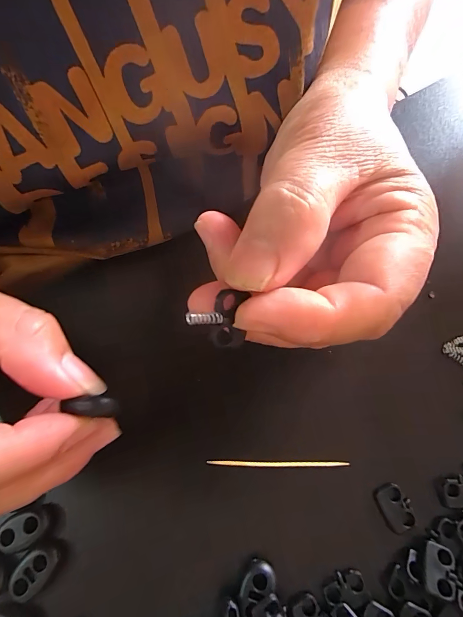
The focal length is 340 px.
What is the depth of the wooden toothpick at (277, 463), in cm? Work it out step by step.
Edge pixels: (206, 463), (349, 464)
Actual size ≈ 6.6 cm
Apparent size = sqrt((349 - 206)^2 + (464 - 463)^2) = 143 px
Distance from the camera = focal length * actual size / apparent size = 340 * 6.6 / 143 = 15.7 cm
